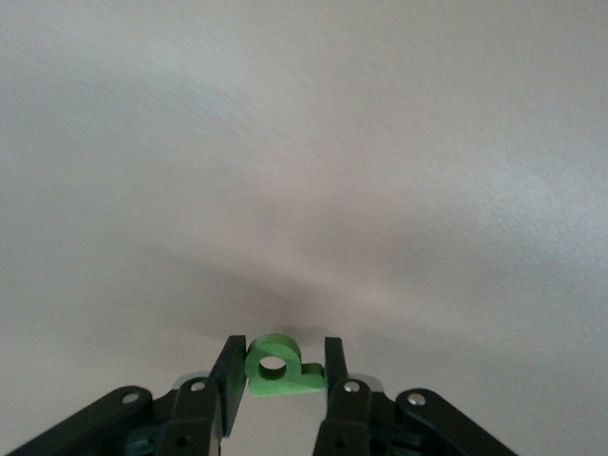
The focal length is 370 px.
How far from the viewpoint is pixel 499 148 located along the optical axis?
0.519 ft

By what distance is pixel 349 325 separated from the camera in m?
0.180

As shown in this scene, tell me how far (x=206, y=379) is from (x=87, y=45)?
15.7 cm

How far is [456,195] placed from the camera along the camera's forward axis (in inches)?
6.45

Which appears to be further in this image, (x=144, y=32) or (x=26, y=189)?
(x=26, y=189)

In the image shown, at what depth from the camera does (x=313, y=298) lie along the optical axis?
18.0 cm

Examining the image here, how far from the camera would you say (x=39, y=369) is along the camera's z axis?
0.203 metres

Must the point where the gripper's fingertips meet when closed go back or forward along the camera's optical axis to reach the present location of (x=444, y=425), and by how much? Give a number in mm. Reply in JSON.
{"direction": "back", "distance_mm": 67}

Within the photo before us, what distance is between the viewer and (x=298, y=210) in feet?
0.564

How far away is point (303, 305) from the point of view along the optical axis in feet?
0.593

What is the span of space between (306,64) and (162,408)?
0.469 ft

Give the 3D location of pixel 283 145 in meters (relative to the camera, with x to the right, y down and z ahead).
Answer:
(-0.011, -0.039, 0.167)

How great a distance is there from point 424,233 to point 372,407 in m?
0.084

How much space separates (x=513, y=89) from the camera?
6.04 inches

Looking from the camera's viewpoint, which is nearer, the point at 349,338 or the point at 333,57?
the point at 333,57

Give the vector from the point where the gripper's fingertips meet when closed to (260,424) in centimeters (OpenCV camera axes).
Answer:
(-1.4, 4.1, 3.2)

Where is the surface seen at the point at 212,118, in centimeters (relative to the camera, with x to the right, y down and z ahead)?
(-4.3, -5.2, 16.8)

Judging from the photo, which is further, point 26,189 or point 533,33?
point 26,189

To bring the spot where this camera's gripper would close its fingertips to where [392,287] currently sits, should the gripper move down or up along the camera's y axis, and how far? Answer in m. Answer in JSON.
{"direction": "up", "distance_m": 0.036}

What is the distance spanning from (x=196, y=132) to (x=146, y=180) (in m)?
0.034

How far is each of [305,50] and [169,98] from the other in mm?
65

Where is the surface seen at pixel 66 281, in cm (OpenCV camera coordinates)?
(-12.6, 2.6, 19.1)

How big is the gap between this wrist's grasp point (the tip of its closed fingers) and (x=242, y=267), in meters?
0.052

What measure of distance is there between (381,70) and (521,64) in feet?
0.188

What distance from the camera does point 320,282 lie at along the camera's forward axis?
178 millimetres
